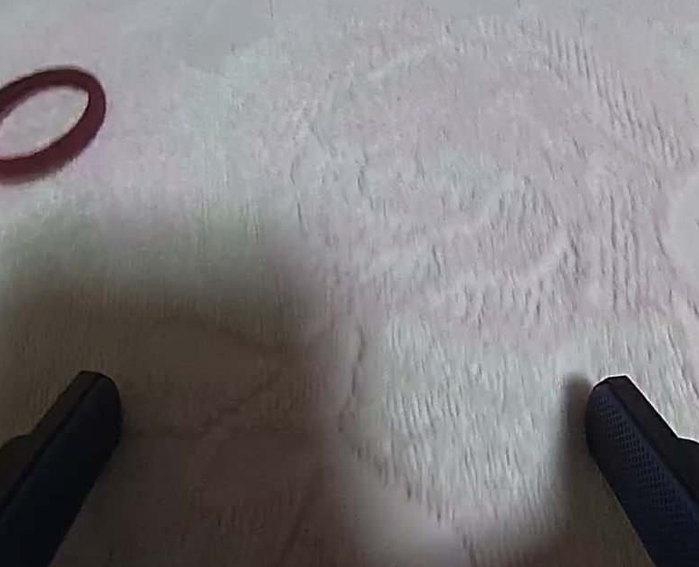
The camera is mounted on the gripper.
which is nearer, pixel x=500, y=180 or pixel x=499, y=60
Pixel x=500, y=180
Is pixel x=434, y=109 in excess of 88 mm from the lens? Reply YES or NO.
YES
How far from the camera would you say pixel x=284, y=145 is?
157 mm
